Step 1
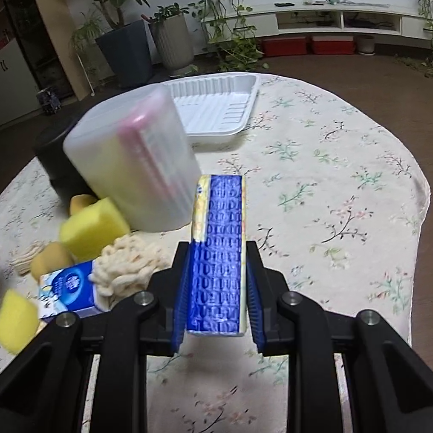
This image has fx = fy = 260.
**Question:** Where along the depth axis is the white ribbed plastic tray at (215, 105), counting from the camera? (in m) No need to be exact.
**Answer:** 0.45 m, roughly.

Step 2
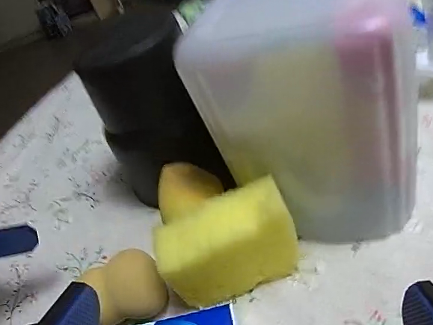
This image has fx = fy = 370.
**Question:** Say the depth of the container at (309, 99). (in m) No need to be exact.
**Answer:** The depth is 0.14 m.

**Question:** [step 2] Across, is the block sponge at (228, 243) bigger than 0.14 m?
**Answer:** No

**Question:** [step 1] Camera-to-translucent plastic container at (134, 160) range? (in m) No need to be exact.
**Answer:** Roughly 0.21 m from the viewpoint.

